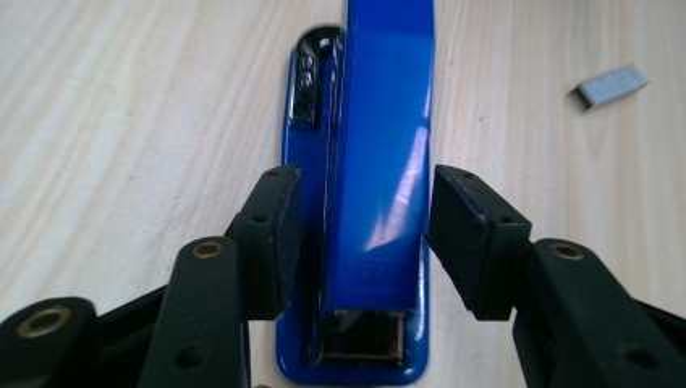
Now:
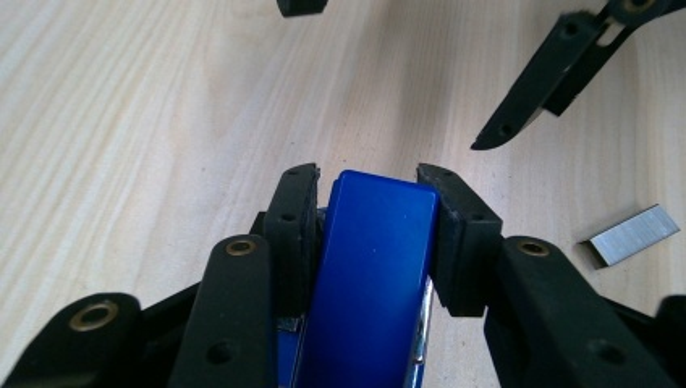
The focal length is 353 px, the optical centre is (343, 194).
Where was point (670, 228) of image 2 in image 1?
[641, 81]
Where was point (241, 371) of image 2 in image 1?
on the gripper
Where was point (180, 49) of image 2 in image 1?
out of view
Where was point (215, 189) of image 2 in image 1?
[243, 22]
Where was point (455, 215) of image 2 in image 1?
on the gripper
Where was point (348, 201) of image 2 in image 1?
moved
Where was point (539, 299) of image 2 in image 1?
on the gripper
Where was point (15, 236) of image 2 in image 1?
[28, 43]
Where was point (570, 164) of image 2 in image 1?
[561, 35]
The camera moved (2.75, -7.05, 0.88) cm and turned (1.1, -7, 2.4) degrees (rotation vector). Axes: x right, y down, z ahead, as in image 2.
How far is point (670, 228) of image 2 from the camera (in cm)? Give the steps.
Match in image 1: (641, 81)
Lens distortion: small
Corrected for the turn = (641, 81) rotated by (-1.1, 7, -2.4) degrees = (716, 60)
Parallax in y = 60 - 228 = -168 px
Pixels from centre = 60 - 194 = -134 px
Depth = (focal length × move down - pixels from centre × move ahead) / parallax = (353 × (-7.05) - (-134) × 0.88) / (-168) = (-2488.65 - (-117.92)) / (-168) = -2370.73 / (-168) = 14.1 cm
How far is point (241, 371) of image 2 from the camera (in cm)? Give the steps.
Match in image 1: it moves with the camera, so can't triangulate
Depth ≈ 4.5 cm
